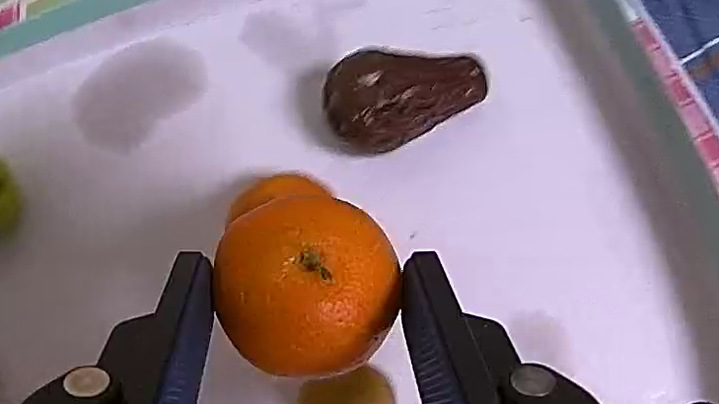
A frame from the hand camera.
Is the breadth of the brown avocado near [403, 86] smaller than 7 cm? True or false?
True.
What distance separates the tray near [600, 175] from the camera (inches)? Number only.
7.2
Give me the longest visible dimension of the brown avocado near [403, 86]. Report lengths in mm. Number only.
50
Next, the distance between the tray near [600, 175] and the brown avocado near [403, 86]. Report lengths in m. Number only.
0.074
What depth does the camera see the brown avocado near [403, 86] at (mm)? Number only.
180
